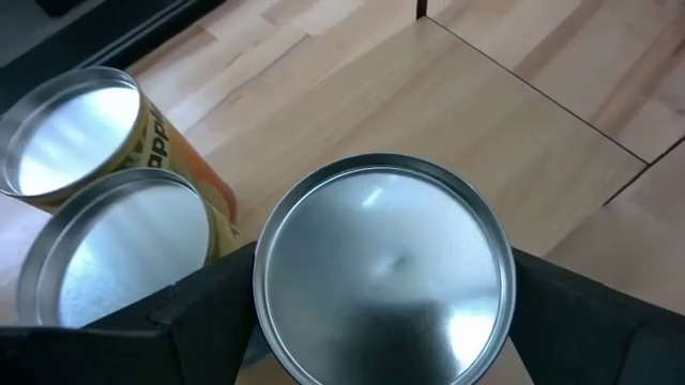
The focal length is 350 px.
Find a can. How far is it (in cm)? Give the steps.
Position in the image: (383, 281)
Edge pixels: (255, 270), (514, 268)
Size in pixels = √((514 - 255)² + (270 - 268)²) = 259 px
Physical size ≈ 6.8 cm
Depth = focal length · physical size / size in pixels = 350 · 6.8 / 259 = 9.2 cm
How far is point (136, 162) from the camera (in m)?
0.15
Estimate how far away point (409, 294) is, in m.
0.09
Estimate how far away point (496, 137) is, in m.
0.23
